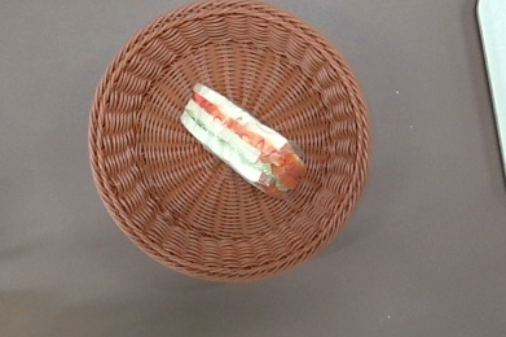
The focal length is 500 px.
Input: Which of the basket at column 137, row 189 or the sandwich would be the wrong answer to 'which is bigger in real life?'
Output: the sandwich
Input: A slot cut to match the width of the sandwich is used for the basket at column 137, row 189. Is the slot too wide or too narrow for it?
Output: too narrow
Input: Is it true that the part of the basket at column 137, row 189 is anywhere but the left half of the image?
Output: no
